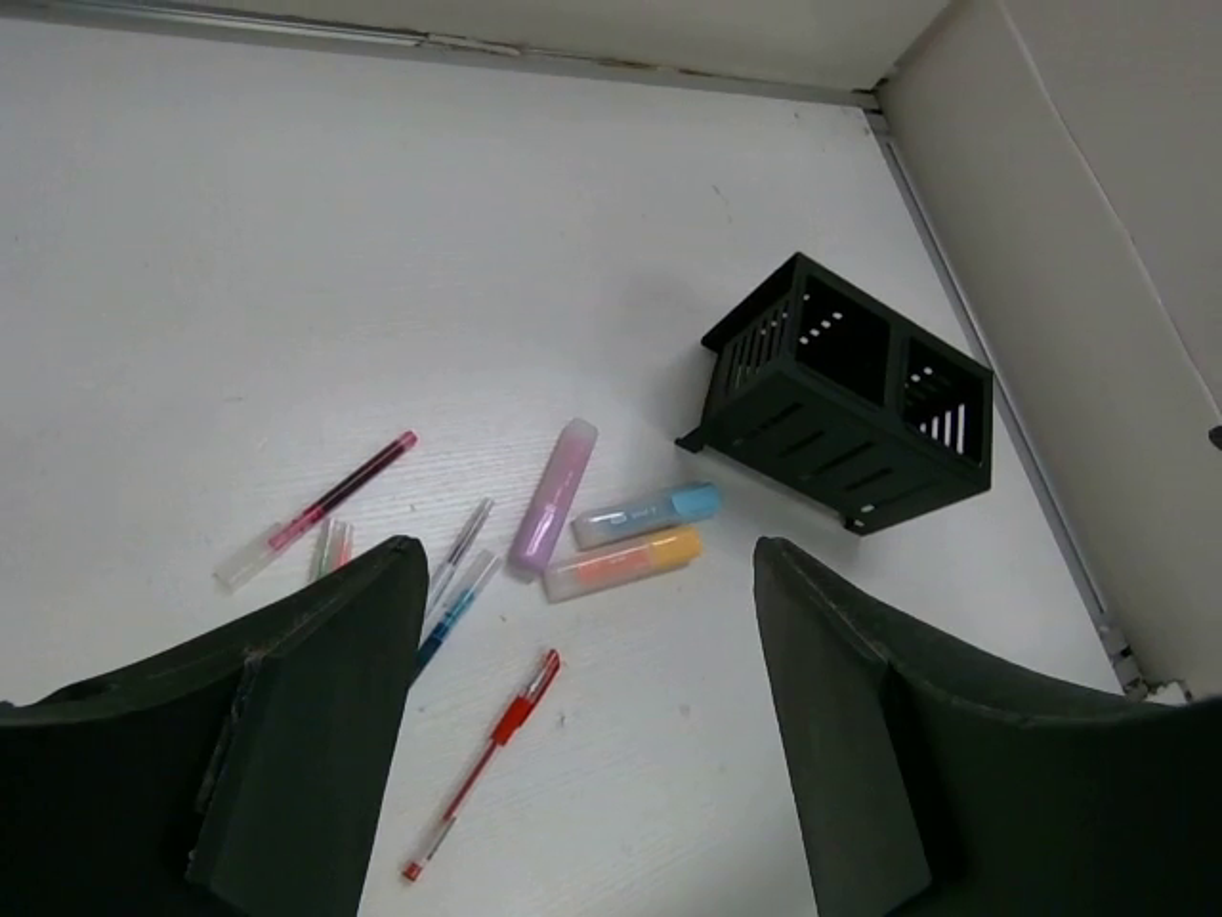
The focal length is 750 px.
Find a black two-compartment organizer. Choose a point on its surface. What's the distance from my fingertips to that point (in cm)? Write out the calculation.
Where the fingertips would meet: pixel (586, 551), depth ≈ 14.9 cm
Black two-compartment organizer: pixel (837, 400), depth ≈ 48.2 cm
Ahead = object depth - fingertip depth = 48.2 - 14.9 = 33.3 cm
Right of the fingertips ≈ 14.8 cm
Down from the fingertips ≈ -6.1 cm
Total distance = sqrt(ahead^2 + right^2 + down^2) = sqrt(33.3^2 + 14.8^2 + (-6.1)^2) = 36.9 cm
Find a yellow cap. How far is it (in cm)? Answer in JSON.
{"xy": [676, 545], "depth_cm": 52.7}
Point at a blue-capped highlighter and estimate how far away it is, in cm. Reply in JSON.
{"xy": [684, 505], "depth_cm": 54.1}
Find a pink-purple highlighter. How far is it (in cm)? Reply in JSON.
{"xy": [545, 516], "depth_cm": 50.2}
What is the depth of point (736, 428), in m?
0.54
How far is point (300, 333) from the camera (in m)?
0.48
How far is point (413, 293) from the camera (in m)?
0.52
